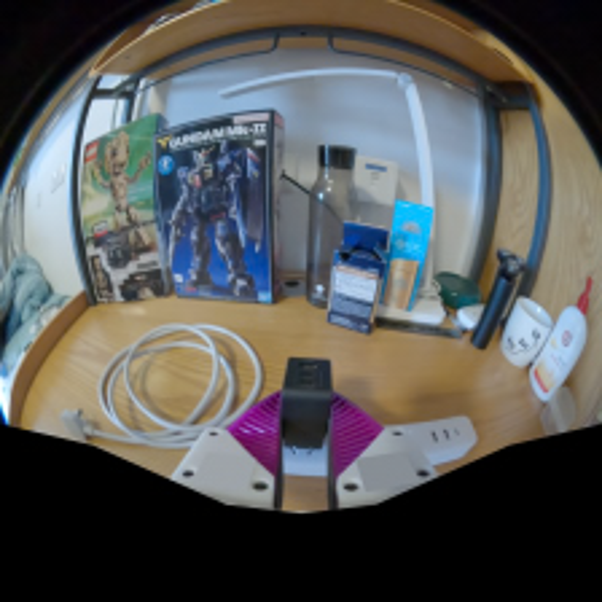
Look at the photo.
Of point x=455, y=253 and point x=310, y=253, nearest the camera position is point x=310, y=253.
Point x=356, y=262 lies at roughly twenty-nine centimetres from the camera.
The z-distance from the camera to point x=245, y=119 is twenty-three centimetres.
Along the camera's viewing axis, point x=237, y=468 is seven centimetres out.
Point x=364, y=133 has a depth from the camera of thirty-seven centimetres.
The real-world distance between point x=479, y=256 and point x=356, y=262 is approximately thirty-nine centimetres.
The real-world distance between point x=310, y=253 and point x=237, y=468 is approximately thirty-two centimetres.
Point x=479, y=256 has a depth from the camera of forty-three centimetres.
